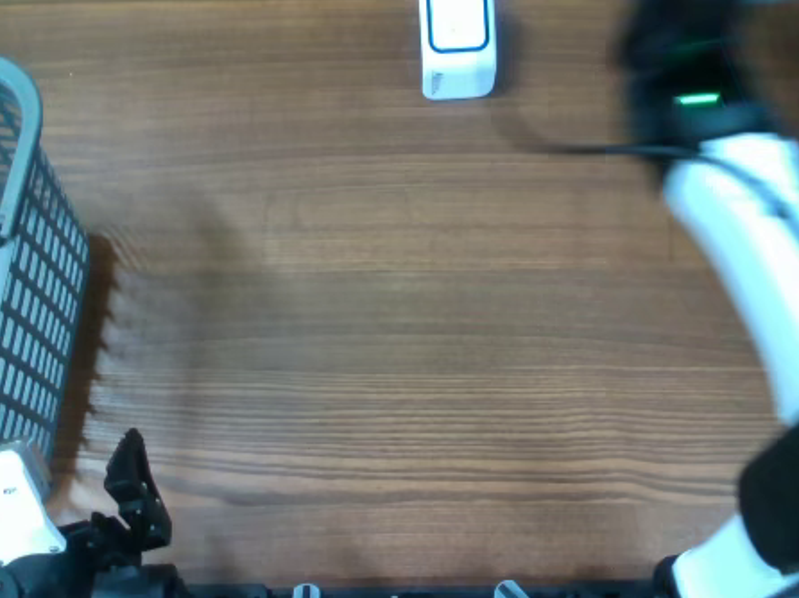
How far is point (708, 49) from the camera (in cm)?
52.7
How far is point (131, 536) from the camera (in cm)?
57.5
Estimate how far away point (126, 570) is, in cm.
56.9
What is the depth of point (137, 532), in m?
0.575
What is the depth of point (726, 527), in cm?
57.4
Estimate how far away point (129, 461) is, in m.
0.574
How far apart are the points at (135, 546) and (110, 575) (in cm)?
2.8
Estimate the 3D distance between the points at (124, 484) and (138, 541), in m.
0.059
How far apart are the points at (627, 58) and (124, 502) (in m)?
0.464
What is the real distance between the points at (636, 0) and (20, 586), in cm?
51.3
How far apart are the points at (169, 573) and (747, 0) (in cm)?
61.5
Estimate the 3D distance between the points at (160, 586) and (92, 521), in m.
0.191
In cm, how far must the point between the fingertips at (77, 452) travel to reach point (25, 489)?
4.9
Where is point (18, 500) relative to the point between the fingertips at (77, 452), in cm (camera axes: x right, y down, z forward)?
-4.1, 3.5, -0.9
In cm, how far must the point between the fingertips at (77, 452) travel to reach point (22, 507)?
5.7
